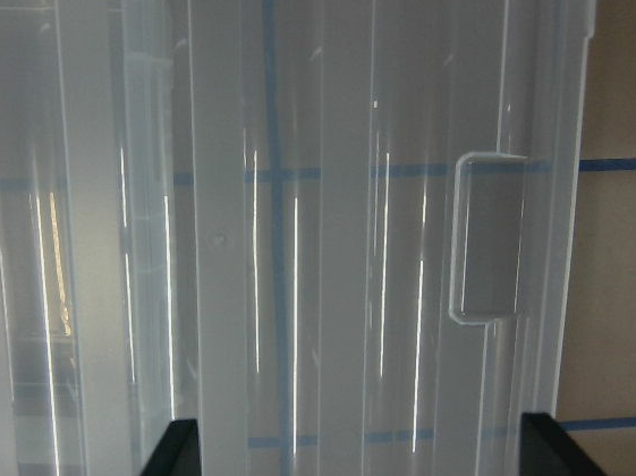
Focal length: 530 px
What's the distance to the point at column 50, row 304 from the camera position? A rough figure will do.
17 in
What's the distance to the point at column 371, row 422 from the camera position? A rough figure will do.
18 in
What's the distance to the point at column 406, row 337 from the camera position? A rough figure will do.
18 in
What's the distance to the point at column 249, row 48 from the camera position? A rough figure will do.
16 in
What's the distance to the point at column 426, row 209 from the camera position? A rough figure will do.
17 in
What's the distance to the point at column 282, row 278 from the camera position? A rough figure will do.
17 in
